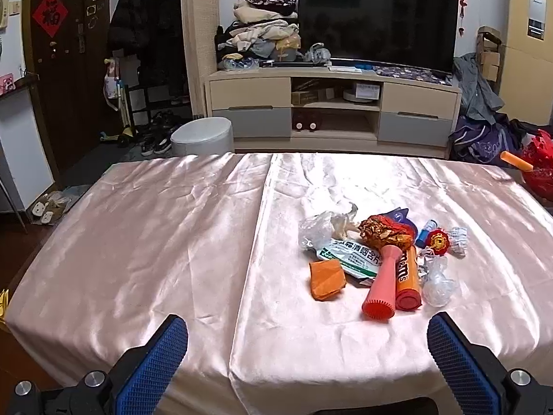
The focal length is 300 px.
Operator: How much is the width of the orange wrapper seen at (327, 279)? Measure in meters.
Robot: 0.042 m.
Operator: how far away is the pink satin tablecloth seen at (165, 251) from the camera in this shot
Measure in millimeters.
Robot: 400 mm.
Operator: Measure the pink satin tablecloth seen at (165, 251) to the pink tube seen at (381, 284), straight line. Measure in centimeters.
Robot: 30.5 cm.
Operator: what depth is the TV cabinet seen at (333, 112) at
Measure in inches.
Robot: 68.3 in.
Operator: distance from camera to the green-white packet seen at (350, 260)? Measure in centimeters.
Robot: 37.6 cm.
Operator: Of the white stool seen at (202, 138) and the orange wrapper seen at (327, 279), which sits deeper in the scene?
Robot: The white stool.
